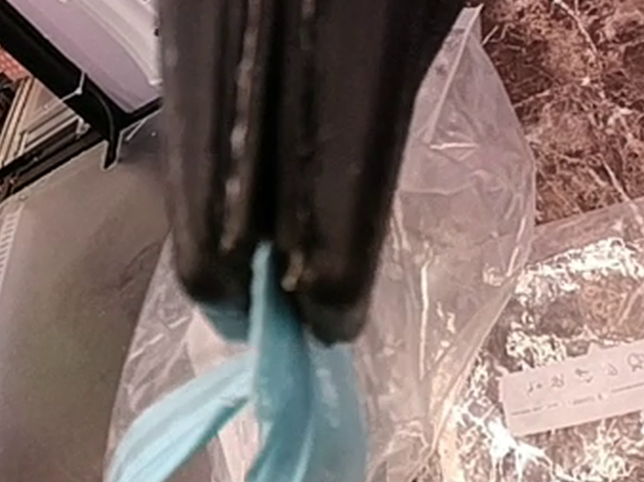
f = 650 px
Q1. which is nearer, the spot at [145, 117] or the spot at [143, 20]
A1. the spot at [143, 20]

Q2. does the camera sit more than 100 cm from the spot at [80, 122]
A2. no

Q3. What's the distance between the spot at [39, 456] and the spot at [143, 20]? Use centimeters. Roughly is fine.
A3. 39 cm

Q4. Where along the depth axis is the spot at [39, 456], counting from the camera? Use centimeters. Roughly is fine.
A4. 53 cm

